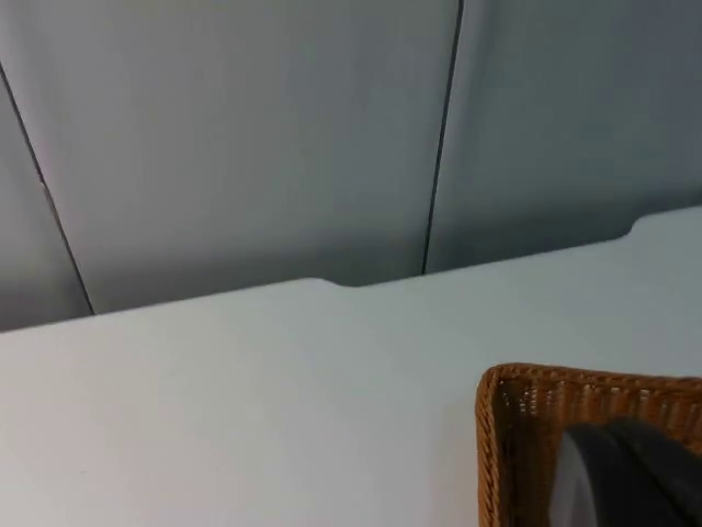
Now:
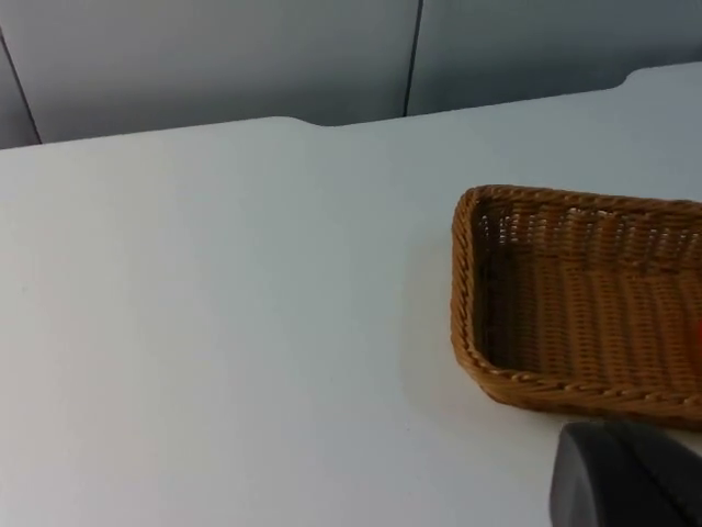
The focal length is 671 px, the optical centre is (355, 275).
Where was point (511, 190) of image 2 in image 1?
[529, 369]
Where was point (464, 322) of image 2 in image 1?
[491, 515]
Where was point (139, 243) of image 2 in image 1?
[184, 420]
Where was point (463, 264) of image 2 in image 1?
[487, 450]
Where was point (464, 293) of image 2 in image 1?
[489, 483]
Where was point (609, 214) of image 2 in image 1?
[621, 391]
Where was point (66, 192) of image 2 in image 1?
[116, 367]
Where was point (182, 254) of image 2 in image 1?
[223, 430]
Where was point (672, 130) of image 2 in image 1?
[678, 283]
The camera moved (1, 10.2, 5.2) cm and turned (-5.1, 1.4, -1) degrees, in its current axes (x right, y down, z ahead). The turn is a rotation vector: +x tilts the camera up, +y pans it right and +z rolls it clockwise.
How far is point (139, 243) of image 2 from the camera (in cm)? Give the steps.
In image 1: (184, 420)
Lens distortion: small
Without the rotation = (184, 420) rotated by (5.1, -1.4, 1) degrees = (167, 356)
Disparity in y = 356 - 243 = 113 px
Pixels from centre = 356 - 275 = 81 px
Depth = (focal length * move down - pixels from centre * move ahead) / disparity = (671 * 10.2 - 81 * 5.2) / 113 = (6844.2 - 421.2) / 113 = 6423 / 113 = 56.8 cm
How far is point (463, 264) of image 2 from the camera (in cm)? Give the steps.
In image 1: (487, 450)
Lens distortion: small
Without the rotation = (487, 450) rotated by (5.1, -1.4, 1) degrees = (465, 389)
Disparity in y = 389 - 264 = 125 px
Pixels from centre = 389 - 275 = 114 px
Depth = (focal length * move down - pixels from centre * move ahead) / disparity = (671 * 10.2 - 114 * 5.2) / 125 = (6844.2 - 592.8) / 125 = 6251.4 / 125 = 50.0 cm
